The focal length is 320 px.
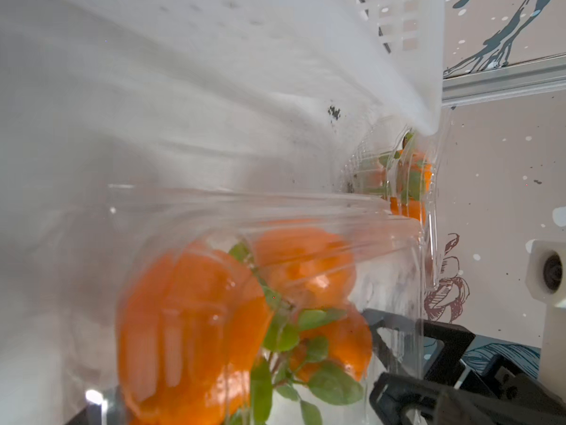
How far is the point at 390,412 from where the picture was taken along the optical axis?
5.29 inches

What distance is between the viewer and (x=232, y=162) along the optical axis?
193 millimetres

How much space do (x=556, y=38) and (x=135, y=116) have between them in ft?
2.066

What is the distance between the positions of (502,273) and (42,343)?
64.1 centimetres

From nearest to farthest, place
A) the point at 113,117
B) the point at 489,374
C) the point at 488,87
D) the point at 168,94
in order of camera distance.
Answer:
the point at 113,117
the point at 168,94
the point at 489,374
the point at 488,87

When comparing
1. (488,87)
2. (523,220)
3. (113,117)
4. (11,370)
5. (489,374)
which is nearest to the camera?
(11,370)

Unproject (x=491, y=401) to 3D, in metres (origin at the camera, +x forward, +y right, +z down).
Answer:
(0.131, 0.086, 0.073)

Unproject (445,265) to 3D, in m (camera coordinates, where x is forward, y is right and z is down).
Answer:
(0.605, 0.306, 0.095)

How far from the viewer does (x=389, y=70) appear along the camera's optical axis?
9.5 centimetres

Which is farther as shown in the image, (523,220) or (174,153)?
(523,220)

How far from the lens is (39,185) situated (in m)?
0.110

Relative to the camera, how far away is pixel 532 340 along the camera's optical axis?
51.6 centimetres

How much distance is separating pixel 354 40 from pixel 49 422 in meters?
0.153

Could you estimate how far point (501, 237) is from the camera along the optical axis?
56.0cm

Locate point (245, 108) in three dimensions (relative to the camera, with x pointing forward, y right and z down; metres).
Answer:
(0.203, -0.024, -0.062)

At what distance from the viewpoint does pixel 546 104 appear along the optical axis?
55.3 centimetres

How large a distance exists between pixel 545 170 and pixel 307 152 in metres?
0.493

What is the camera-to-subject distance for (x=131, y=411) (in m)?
0.090

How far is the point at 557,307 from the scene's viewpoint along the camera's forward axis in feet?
0.545

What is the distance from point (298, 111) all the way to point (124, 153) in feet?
0.512

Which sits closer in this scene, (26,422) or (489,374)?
(26,422)

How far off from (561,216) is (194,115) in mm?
604
